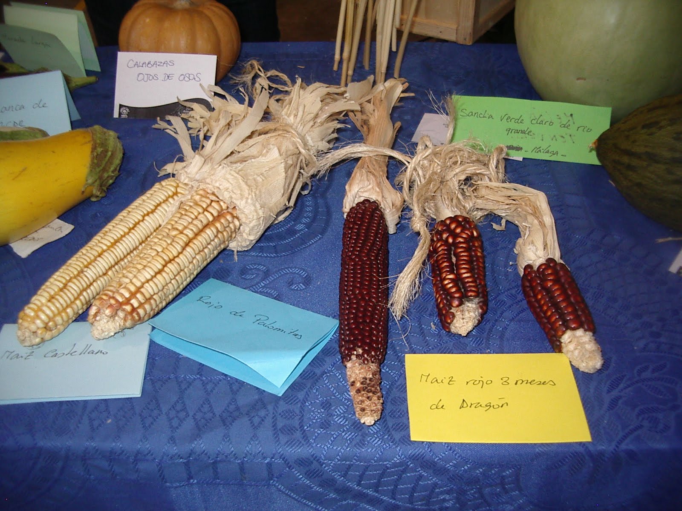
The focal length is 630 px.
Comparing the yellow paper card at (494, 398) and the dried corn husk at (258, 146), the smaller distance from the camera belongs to the yellow paper card.
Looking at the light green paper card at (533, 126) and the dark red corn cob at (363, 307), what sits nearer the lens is the dark red corn cob.
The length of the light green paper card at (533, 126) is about 122 millimetres.
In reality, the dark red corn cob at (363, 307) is 29 millimetres wide.
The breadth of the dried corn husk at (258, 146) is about 104 millimetres.
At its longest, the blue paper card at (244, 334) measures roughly 110 millimetres.
